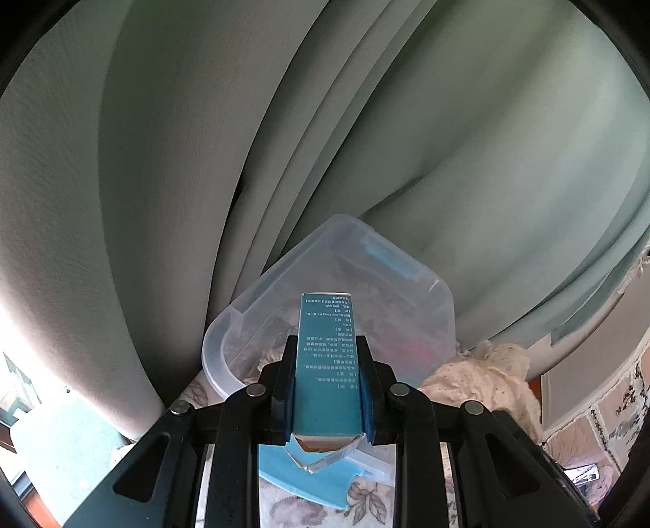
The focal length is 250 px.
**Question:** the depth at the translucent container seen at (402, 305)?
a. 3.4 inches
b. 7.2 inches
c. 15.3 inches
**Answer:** c

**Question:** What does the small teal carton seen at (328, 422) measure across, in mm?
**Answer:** 24 millimetres

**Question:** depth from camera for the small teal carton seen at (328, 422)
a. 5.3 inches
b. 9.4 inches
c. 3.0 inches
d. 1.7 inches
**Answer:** c

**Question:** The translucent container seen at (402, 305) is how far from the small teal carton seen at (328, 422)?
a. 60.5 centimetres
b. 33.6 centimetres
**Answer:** b

